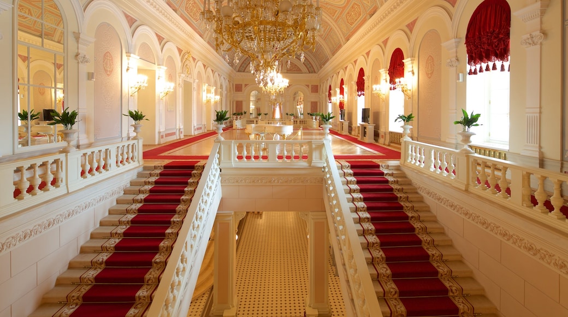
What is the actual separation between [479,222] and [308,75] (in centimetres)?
2625

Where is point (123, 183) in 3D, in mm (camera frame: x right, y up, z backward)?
(-3288, -521, -6969)

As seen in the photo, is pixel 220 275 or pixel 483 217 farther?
pixel 220 275

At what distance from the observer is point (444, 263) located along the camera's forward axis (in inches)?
215

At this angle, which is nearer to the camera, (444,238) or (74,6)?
(444,238)

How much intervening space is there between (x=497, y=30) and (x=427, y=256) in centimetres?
451

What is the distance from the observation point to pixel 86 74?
8031 millimetres

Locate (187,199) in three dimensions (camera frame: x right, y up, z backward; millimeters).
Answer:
(-1913, -807, -6742)

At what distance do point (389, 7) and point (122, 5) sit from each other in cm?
849

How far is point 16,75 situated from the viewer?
6.01 m

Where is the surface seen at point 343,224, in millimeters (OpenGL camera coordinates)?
(932, -1035, -5297)

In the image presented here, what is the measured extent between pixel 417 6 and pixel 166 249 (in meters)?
9.57

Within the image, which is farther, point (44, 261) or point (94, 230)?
point (94, 230)

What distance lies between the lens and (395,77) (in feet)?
39.7

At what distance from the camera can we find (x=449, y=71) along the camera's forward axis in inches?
332

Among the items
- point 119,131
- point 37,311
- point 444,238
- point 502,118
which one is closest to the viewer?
point 37,311

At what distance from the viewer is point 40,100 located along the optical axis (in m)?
6.68

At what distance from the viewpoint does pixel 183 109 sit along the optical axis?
16.9 m

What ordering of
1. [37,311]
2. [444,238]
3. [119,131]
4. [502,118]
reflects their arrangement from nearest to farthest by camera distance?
[37,311]
[444,238]
[502,118]
[119,131]

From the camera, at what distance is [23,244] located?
14.0ft

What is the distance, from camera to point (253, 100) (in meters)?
30.9

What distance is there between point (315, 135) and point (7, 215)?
14867 millimetres

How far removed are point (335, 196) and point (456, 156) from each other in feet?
7.11
